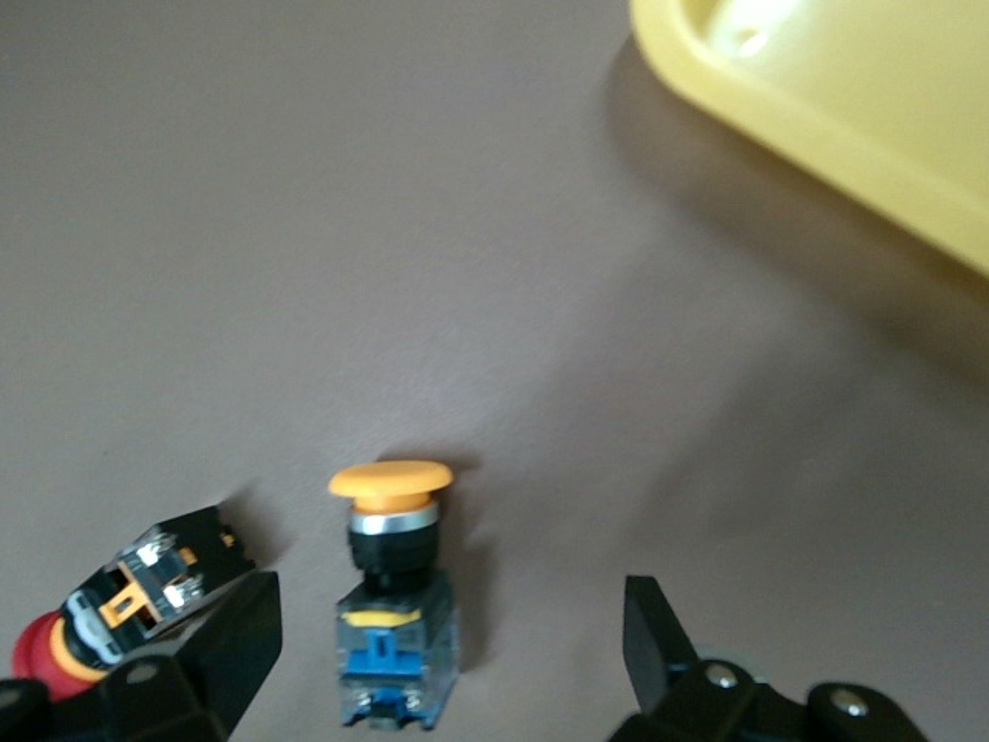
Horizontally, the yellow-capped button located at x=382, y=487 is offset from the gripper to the left.
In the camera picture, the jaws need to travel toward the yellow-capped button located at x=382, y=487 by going up.
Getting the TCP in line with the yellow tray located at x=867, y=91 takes 5 inches to the right and 6 inches up.
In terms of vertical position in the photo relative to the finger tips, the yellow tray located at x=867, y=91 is further up.
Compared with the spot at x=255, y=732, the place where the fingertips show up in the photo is higher.
